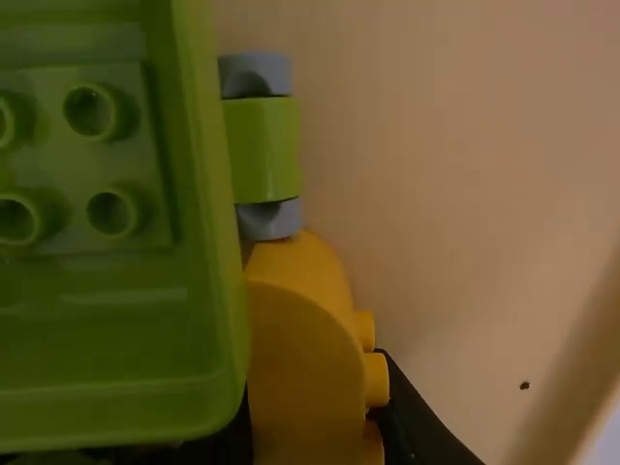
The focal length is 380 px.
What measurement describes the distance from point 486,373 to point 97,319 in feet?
0.307

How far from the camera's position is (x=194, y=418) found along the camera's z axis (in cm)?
6.1

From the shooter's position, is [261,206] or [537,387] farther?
[537,387]

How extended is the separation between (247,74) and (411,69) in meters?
0.036

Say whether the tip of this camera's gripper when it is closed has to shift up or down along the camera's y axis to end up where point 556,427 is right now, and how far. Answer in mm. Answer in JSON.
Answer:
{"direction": "down", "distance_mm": 19}

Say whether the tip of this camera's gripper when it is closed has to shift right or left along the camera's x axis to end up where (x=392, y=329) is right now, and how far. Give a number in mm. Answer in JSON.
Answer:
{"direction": "right", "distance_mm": 19}

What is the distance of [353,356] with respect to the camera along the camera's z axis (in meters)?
0.067

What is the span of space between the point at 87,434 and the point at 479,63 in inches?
4.00

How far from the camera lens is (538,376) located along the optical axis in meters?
0.101

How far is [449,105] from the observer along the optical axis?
0.082 m

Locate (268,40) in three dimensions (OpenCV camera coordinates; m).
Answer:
(-0.010, -0.041, 0.079)

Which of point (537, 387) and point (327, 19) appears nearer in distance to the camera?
point (327, 19)

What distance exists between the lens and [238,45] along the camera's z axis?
0.259ft

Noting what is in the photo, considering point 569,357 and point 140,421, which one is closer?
point 140,421

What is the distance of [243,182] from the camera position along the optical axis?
6.9 cm

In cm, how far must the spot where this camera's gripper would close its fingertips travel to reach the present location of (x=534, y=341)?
5.6

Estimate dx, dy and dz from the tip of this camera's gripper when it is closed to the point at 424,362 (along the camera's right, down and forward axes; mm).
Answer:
(28, -1, 4)

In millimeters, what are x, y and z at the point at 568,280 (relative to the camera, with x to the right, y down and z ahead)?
(62, 11, 93)

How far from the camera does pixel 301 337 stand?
6.6cm

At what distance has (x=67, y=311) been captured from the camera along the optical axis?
0.069 metres

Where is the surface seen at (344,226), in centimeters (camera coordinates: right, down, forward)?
(0.6, -0.2, 9.0)

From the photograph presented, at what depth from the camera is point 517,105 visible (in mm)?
82

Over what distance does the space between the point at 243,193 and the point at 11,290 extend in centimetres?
4.5

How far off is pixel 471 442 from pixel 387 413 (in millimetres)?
54

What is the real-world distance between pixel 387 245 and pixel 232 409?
0.162 feet
